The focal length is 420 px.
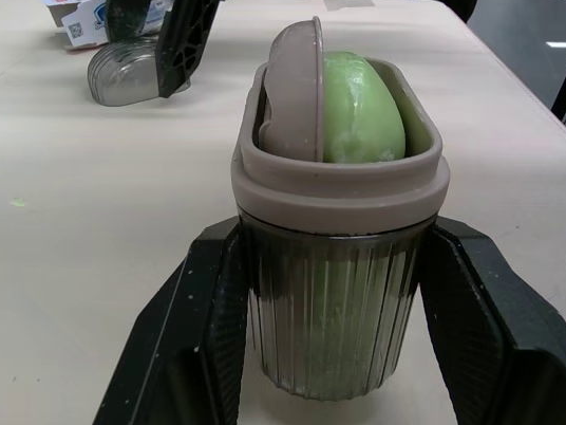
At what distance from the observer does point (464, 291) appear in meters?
0.072

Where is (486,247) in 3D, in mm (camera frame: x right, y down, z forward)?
(37, 7, 75)

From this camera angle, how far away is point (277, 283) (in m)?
0.084

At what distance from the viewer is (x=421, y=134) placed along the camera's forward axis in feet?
0.283

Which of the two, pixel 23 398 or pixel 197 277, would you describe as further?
pixel 23 398

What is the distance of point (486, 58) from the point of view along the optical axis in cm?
35.2

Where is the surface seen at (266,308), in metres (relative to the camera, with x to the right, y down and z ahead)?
(-0.004, 0.021, 0.092)

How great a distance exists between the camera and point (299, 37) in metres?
0.086

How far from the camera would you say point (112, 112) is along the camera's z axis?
0.267 meters

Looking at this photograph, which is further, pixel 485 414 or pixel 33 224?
pixel 33 224

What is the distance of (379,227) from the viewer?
72 mm

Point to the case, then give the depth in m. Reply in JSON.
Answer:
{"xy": [336, 312], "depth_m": 0.083}

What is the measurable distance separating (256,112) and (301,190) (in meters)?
0.026

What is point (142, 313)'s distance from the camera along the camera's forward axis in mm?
67

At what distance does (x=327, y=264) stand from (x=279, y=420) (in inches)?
2.41

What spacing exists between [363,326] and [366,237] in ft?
0.078

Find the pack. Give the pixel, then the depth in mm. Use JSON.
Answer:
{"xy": [95, 12], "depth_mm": 328}

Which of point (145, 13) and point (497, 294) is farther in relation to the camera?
point (145, 13)
